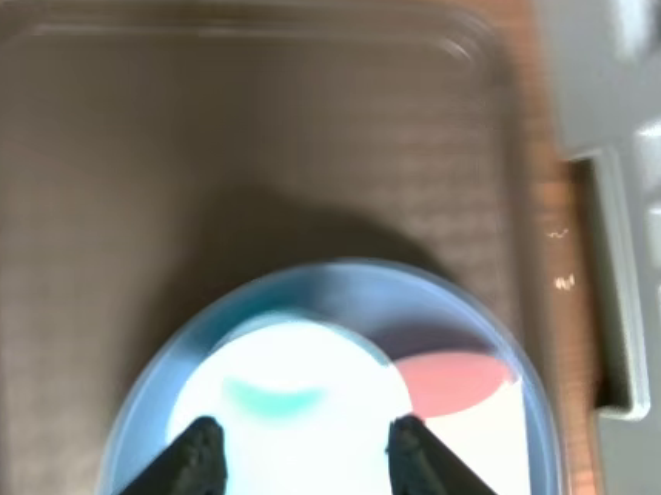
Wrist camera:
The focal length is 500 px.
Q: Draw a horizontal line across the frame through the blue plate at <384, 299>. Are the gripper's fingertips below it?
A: yes
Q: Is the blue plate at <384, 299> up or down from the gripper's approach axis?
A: down
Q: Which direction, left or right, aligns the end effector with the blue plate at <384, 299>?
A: right
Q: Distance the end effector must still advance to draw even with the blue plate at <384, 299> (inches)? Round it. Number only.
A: 5
